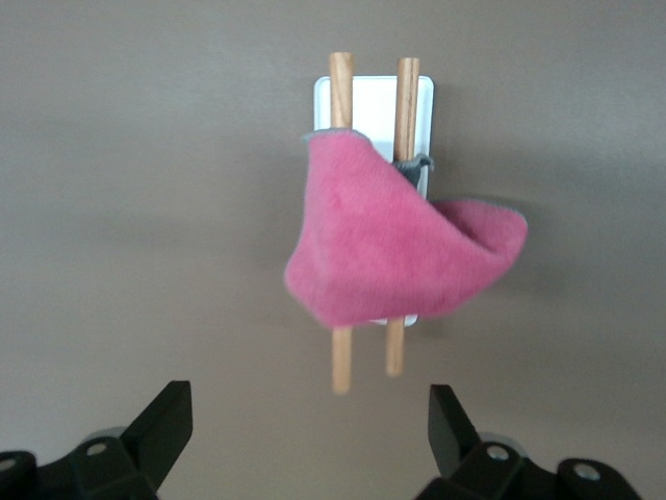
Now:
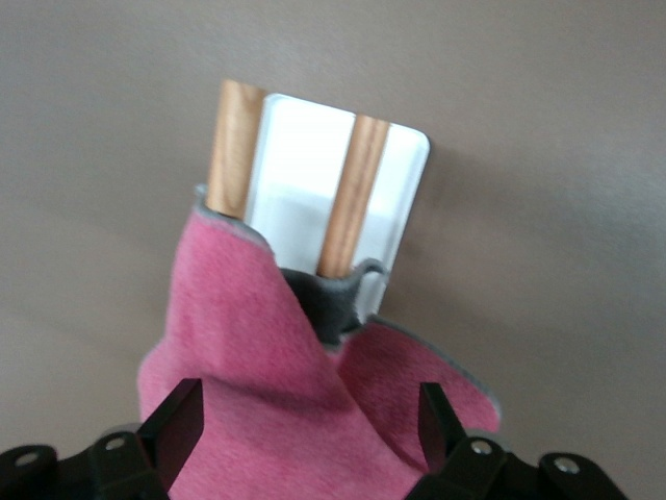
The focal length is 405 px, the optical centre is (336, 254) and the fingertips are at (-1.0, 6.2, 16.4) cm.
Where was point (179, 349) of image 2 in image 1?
[333, 216]
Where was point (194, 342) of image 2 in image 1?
[343, 206]
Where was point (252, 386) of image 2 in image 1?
[384, 217]
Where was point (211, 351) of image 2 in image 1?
[356, 205]
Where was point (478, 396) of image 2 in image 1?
[510, 214]
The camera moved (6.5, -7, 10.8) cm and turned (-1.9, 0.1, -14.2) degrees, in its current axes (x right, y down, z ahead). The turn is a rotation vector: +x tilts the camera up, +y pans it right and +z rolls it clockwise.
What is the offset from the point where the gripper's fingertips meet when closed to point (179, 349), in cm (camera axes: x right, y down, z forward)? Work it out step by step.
In image 1: (333, 216)
Lens distortion: small
With the camera's turn undone = (333, 216) rotated by (1.9, -0.1, 14.2) degrees = (343, 203)
Parallax in x = 343 - 179 = 164 px
Pixels from centre = 343 - 336 = 7 px
Depth = (focal length * move right - pixels from centre * move ahead) / parallax = (405 * 6.5 - 7 * 10.8) / 164 = (2632.5 - 75.6) / 164 = 2556.9 / 164 = 15.6 cm
Right of the camera = (x - centre x) * depth / focal length = (179 - 336) * 15.6 / 405 = -6.0 cm
Down from the camera = (y - centre y) * depth / focal length = (349 - 254) * 15.6 / 405 = 3.7 cm
Offset = (right, down, depth) - fingertips = (-6.0, 3.7, 15.6) - (-1.0, 6.2, 16.4) = (-5.0, -2.5, -0.8) cm
If I closed now, would that point be between the fingertips? no
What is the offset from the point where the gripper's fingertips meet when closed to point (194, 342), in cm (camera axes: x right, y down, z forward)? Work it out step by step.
In image 1: (343, 206)
Lens distortion: small
With the camera's turn undone = (343, 206) rotated by (1.9, -0.1, 14.2) degrees = (356, 196)
Parallax in x = 356 - 194 = 162 px
Pixels from centre = 356 - 336 = 20 px
Depth = (focal length * move right - pixels from centre * move ahead) / parallax = (405 * 6.5 - 20 * 10.8) / 162 = (2632.5 - 216) / 162 = 2416.5 / 162 = 14.9 cm
Right of the camera = (x - centre x) * depth / focal length = (194 - 336) * 14.9 / 405 = -5.2 cm
Down from the camera = (y - centre y) * depth / focal length = (342 - 254) * 14.9 / 405 = 3.2 cm
Offset = (right, down, depth) - fingertips = (-5.2, 3.2, 14.9) - (-1.0, 6.2, 16.4) = (-4.2, -3.0, -1.5) cm
If I closed now, would that point be between the fingertips? no
